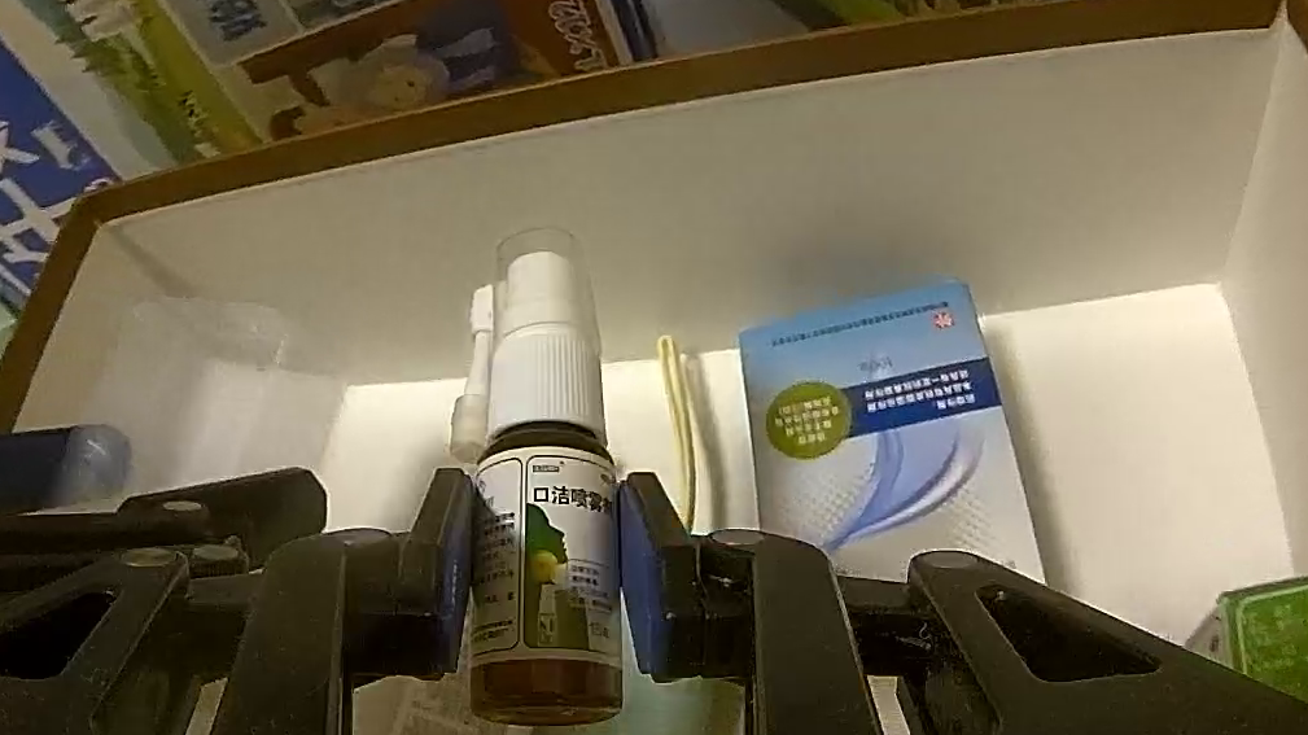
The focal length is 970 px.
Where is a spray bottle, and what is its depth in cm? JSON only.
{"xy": [543, 650], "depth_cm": 11.9}
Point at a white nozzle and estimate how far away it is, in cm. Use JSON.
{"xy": [543, 370], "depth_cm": 14.8}
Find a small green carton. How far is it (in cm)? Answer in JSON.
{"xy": [1285, 638], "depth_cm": 14.1}
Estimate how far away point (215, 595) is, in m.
0.087
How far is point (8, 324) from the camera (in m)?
0.376
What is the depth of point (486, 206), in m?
0.257
